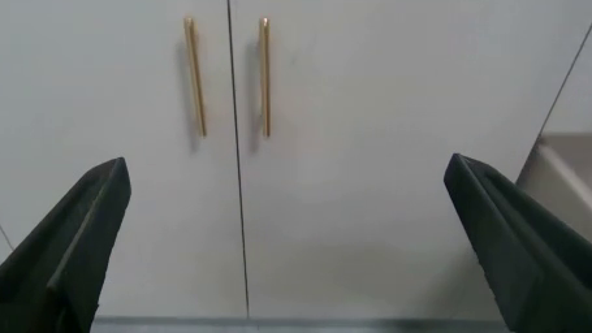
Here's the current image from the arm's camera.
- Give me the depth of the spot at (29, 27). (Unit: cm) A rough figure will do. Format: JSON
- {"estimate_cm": 47}
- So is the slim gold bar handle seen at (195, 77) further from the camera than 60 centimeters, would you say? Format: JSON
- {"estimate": false}
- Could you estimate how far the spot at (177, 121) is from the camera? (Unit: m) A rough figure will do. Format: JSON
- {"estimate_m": 0.57}
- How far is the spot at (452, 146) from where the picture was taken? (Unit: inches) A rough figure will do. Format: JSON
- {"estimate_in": 25}
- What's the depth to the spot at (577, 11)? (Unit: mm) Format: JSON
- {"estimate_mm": 516}
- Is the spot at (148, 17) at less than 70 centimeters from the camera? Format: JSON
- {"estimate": true}
